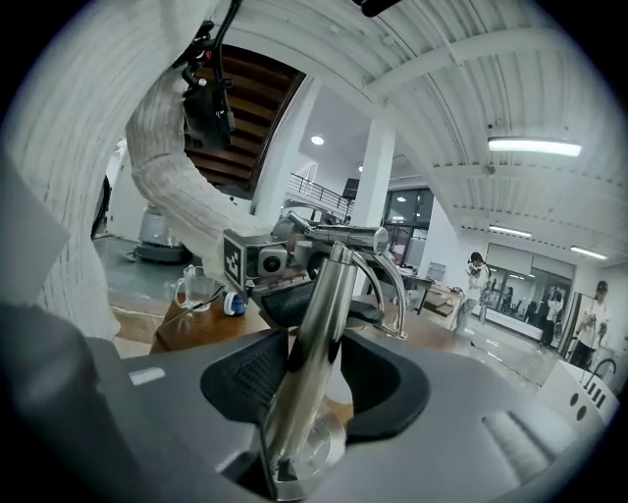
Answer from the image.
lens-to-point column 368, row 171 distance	1.31 m
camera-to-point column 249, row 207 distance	1.56 m
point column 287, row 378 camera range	0.09 m
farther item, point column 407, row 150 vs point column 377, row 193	Point column 407, row 150
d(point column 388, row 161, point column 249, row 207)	1.55 m
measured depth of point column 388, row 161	1.26 m
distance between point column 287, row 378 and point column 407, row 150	2.41 m
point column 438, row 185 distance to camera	2.05 m
